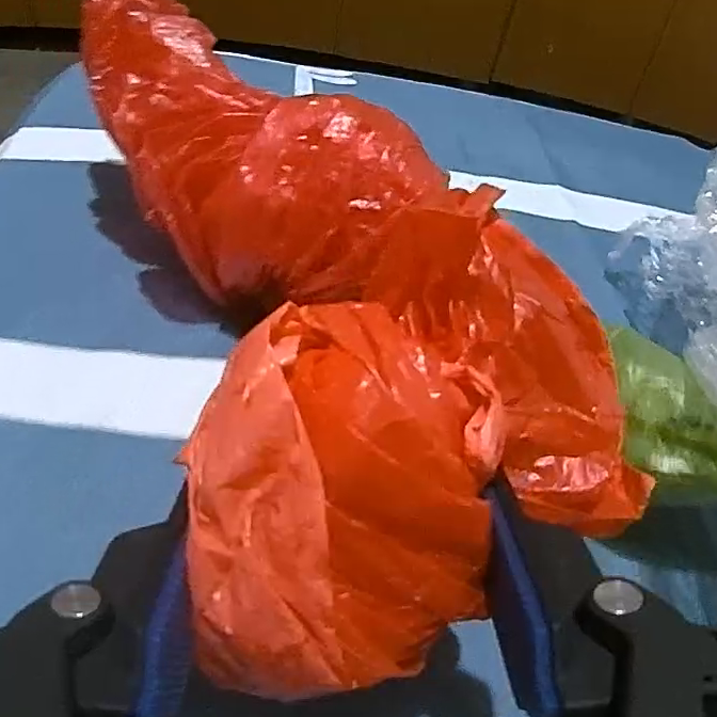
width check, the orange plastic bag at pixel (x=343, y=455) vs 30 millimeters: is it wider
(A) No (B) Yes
(B)
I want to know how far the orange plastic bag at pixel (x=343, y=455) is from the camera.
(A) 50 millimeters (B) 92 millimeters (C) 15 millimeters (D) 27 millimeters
(B)
